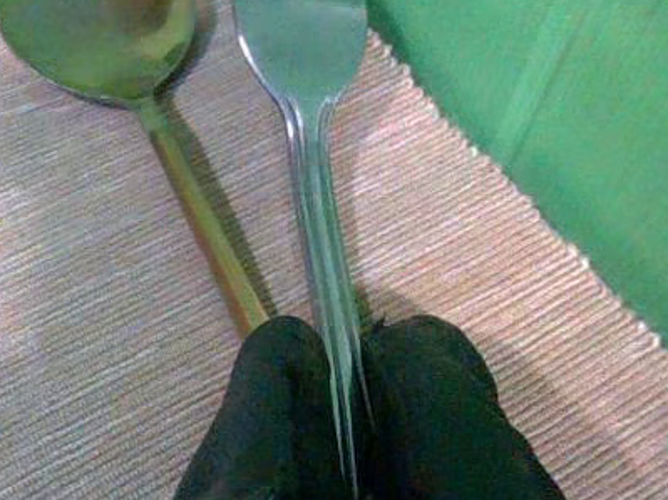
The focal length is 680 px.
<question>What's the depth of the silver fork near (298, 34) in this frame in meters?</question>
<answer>Approximately 0.133 metres</answer>
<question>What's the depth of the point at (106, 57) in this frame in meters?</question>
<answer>Approximately 0.132 metres</answer>
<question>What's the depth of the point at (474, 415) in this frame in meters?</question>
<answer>Approximately 0.072 metres</answer>
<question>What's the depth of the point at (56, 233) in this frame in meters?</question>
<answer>Approximately 0.118 metres</answer>
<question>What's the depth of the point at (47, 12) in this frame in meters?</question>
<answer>Approximately 0.132 metres</answer>
